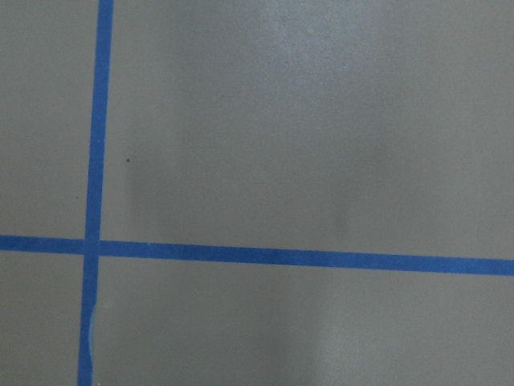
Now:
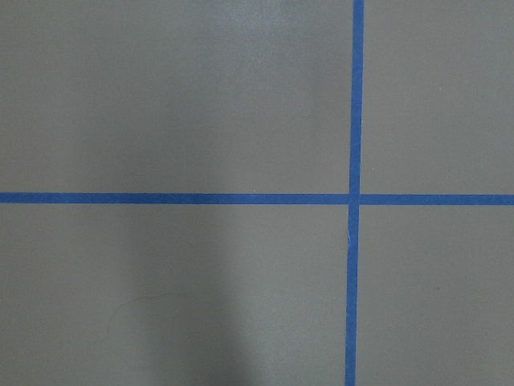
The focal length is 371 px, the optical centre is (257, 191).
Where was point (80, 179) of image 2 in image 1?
[319, 230]
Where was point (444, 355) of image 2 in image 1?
out of view
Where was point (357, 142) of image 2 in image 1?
out of view
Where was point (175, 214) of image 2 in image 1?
[454, 286]
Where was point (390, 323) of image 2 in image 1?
out of view
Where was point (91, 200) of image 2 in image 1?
[333, 261]
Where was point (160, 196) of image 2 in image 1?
[433, 260]
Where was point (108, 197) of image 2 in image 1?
[357, 258]
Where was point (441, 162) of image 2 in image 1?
out of view
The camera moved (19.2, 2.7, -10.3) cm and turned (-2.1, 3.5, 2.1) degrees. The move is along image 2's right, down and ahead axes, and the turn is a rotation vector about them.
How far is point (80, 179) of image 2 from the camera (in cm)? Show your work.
Same point in image 1: (319, 230)
Lens distortion: small
Without the rotation = (319, 230) rotated by (2.1, -3.5, -2.1) degrees = (297, 214)
Disparity in x = 297 − 80 = 217 px
Pixels from centre = 297 − 257 = 40 px
Depth = (focal length × move right − pixels from centre × move ahead) ÷ disparity = (371 × 19.2 − 40 × (-10.3)) ÷ 217 = (7123.2 − (-412)) ÷ 217 = 7535.2 ÷ 217 = 34.7 cm
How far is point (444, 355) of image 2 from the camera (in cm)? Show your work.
Same point in image 1: out of view, so can't triangulate
Depth ≈ 36.4 cm
